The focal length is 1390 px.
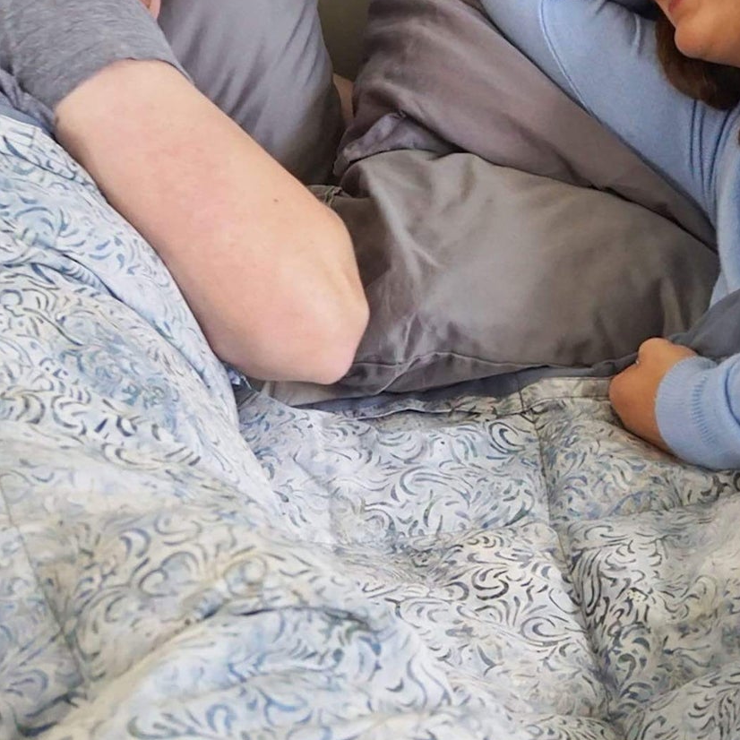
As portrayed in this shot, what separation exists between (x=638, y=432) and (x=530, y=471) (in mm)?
100

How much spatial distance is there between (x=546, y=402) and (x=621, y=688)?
1.27 feet

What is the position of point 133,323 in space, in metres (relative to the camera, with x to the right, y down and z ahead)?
(-0.16, -0.03, 0.99)

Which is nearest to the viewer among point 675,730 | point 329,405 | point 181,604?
point 181,604

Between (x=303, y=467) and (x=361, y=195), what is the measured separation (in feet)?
1.05

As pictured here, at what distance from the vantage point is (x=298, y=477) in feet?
3.83

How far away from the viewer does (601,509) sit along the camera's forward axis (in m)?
1.12

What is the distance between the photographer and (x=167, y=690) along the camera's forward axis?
23.4 inches

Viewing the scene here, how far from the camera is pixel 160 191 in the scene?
1.11 metres

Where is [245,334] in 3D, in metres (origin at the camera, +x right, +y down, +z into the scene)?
(-0.10, -0.03, 1.16)

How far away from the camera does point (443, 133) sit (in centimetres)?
141

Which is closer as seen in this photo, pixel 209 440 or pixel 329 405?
pixel 209 440

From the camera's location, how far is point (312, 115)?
4.94 feet

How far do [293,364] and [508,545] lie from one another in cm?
25

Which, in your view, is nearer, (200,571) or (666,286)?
(200,571)

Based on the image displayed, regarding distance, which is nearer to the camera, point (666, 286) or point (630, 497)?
point (630, 497)

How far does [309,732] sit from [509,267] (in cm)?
76

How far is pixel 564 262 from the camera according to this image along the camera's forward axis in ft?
4.31

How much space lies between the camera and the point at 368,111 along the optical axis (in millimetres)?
1448

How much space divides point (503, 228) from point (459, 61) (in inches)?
8.7

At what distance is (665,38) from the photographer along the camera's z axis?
1.39 meters

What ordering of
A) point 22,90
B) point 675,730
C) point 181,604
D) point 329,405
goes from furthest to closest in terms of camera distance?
point 329,405
point 22,90
point 675,730
point 181,604

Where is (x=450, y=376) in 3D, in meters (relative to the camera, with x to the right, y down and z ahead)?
(0.07, 0.01, 1.29)
